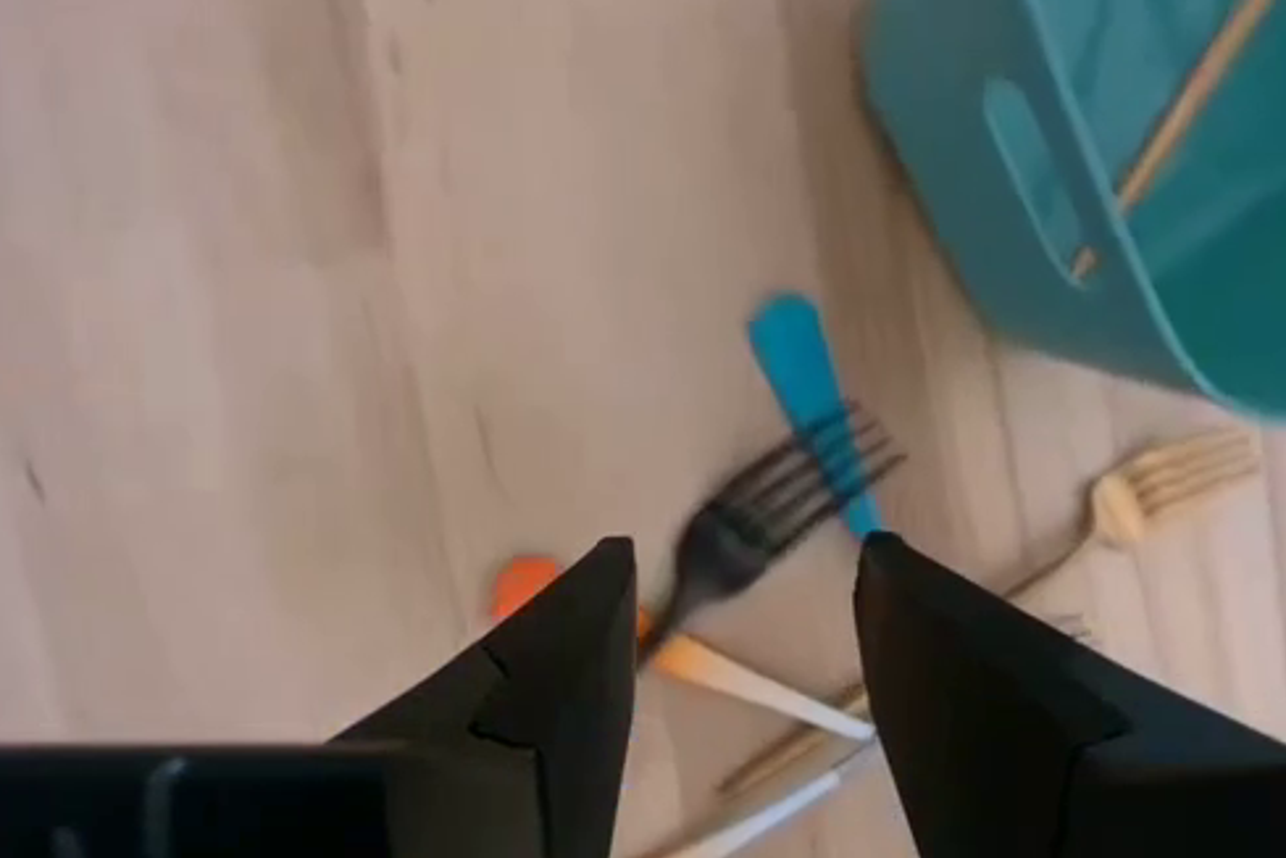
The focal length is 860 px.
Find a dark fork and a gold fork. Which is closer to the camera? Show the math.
Dark fork: pixel (806, 480), depth ≈ 23.7 cm
Gold fork: pixel (1187, 469), depth ≈ 26.5 cm
Compare the depths: 23.7 < 26.5
Closer: dark fork
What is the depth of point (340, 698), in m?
0.209
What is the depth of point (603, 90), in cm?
22.0
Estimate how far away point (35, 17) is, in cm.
18.8
